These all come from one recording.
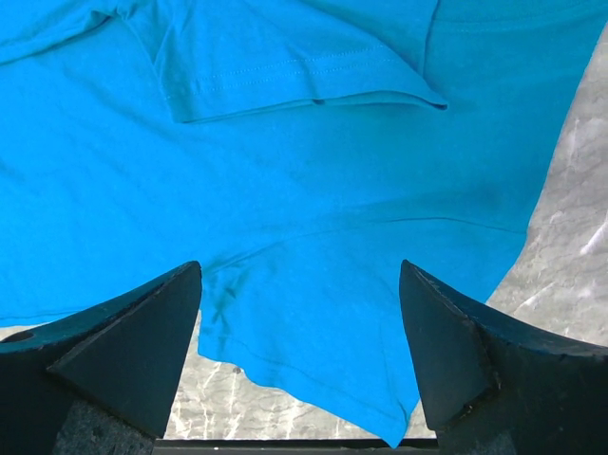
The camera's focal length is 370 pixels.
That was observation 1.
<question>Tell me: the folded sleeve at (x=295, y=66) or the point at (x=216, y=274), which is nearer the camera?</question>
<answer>The folded sleeve at (x=295, y=66)</answer>
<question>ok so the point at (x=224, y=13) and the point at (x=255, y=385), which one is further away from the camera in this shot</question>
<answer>The point at (x=255, y=385)</answer>
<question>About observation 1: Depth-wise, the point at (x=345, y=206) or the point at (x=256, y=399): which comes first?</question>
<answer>The point at (x=345, y=206)</answer>
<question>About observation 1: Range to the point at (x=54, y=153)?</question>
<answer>258 mm</answer>
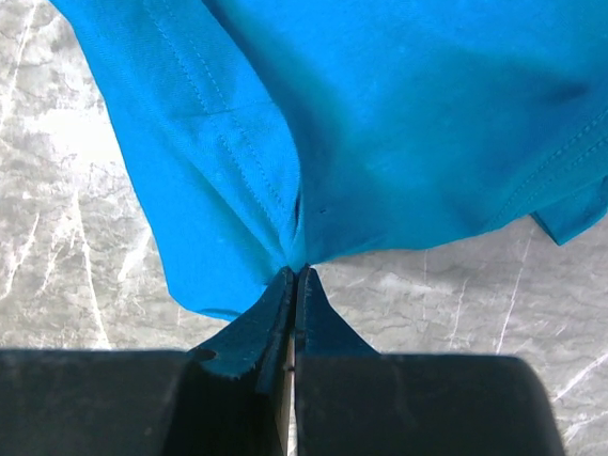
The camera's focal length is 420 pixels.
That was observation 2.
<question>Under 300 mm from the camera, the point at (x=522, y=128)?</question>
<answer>Yes</answer>
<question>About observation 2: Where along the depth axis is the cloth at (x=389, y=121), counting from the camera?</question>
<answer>164 mm</answer>
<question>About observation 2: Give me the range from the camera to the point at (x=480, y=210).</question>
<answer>173 mm</answer>
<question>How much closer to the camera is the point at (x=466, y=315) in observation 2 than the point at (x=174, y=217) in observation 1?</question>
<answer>62 mm</answer>
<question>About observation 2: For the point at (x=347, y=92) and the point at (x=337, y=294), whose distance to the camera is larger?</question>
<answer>The point at (x=337, y=294)</answer>
